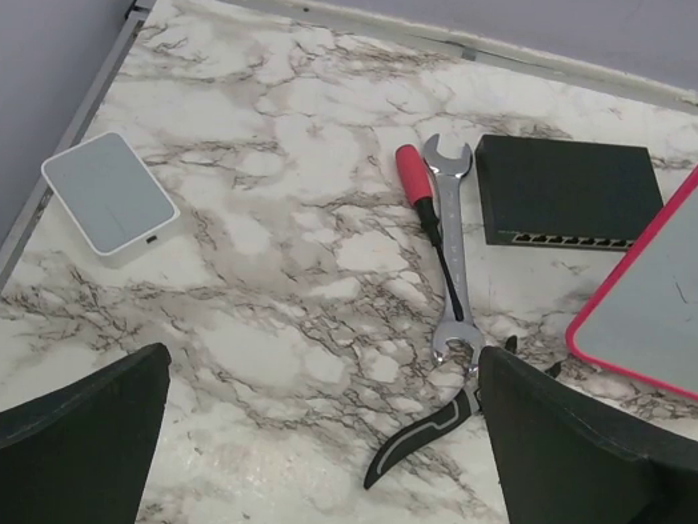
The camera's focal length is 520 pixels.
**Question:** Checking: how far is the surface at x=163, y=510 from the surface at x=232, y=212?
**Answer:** approximately 23.1 cm

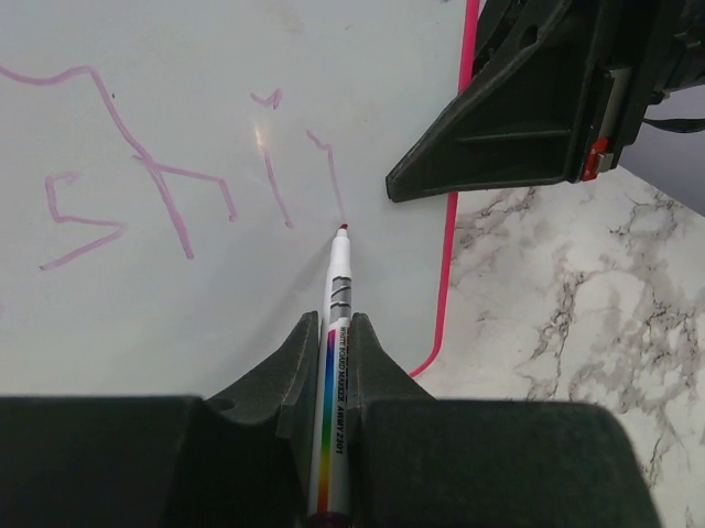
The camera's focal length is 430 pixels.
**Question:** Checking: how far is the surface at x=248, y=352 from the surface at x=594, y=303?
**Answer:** approximately 30.4 cm

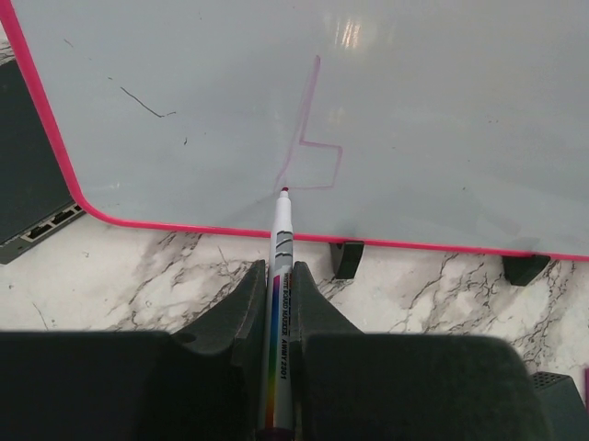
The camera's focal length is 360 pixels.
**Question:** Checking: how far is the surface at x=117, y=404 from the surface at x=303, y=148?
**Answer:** approximately 16.3 cm

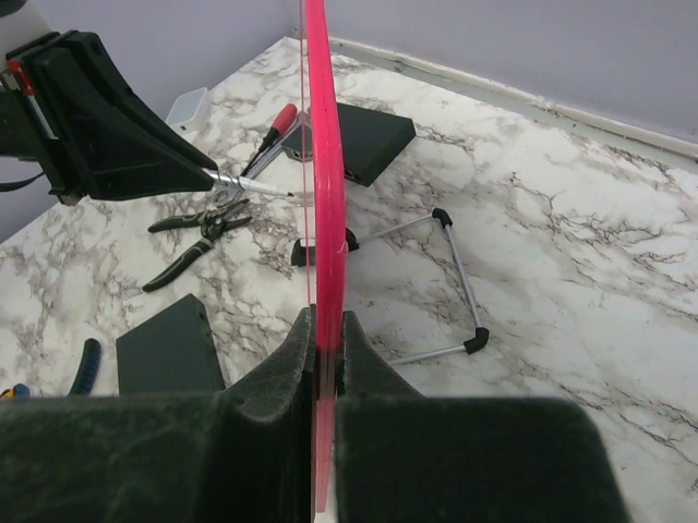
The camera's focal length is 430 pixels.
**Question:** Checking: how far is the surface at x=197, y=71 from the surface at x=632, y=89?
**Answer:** approximately 75.6 cm

